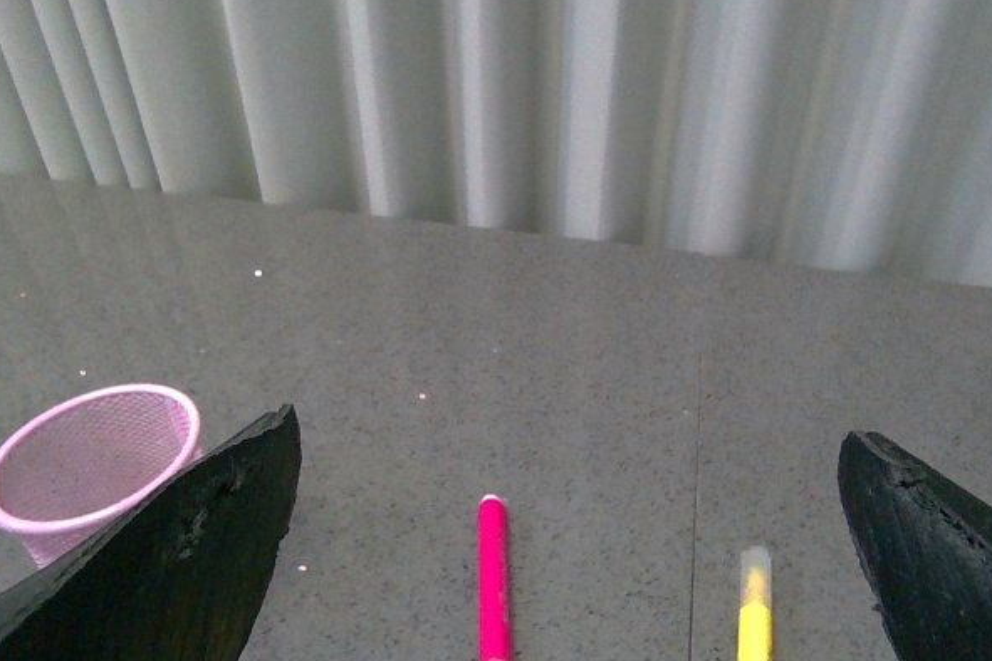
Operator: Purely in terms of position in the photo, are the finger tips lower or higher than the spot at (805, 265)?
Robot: Lower
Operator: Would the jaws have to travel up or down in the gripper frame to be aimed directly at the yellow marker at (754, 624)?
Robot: Down
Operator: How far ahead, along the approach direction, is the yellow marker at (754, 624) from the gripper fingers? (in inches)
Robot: 4.8 inches
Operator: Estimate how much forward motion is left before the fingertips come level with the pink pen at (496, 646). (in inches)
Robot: 4.4 inches
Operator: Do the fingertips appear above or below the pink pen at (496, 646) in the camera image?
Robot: Above
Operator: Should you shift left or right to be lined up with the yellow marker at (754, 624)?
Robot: Right
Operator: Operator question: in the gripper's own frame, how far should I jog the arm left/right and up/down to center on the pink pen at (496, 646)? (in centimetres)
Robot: Left by 1.8 centimetres, down by 23.2 centimetres
